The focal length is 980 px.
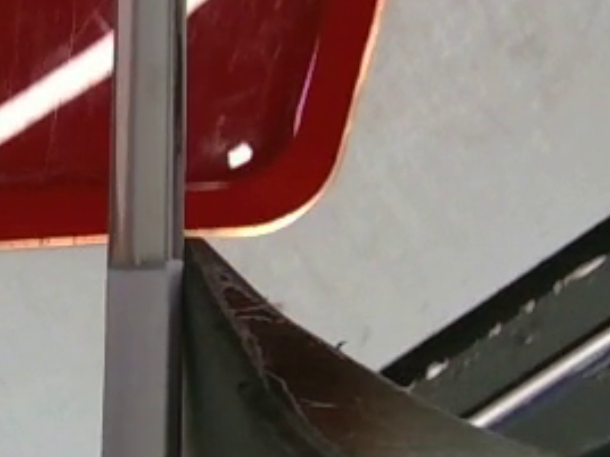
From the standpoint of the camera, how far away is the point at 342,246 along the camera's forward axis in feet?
1.315

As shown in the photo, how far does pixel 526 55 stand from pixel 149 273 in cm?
28.6

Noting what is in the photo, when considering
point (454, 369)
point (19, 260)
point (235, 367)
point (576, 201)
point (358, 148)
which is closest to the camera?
point (235, 367)

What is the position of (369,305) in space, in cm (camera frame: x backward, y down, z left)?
(-42.7, 3.1, -2.4)

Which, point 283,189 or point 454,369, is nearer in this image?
point 283,189

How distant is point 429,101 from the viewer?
37.6 cm

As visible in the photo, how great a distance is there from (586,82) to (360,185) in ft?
0.311

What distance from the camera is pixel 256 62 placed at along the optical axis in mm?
331

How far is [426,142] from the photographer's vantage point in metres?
0.387

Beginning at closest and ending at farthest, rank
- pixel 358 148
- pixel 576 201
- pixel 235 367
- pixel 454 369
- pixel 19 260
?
1. pixel 235 367
2. pixel 19 260
3. pixel 358 148
4. pixel 576 201
5. pixel 454 369

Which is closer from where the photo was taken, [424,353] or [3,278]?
[3,278]

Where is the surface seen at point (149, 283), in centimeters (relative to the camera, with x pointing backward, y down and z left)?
(-12.4, 0.7, 2.0)

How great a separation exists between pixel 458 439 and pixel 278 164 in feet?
0.916

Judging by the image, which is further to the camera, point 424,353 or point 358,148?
point 424,353

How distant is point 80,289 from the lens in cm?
35.7

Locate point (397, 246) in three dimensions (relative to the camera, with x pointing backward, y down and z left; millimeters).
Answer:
(-413, 7, -34)

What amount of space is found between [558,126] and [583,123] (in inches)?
0.47

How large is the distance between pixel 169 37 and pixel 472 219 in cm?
30.9

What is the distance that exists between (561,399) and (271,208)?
22.0 centimetres

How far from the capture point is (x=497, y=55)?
14.84 inches

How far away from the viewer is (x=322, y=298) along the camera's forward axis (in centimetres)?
41.3

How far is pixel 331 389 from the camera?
92 millimetres

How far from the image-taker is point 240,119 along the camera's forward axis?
34.2cm
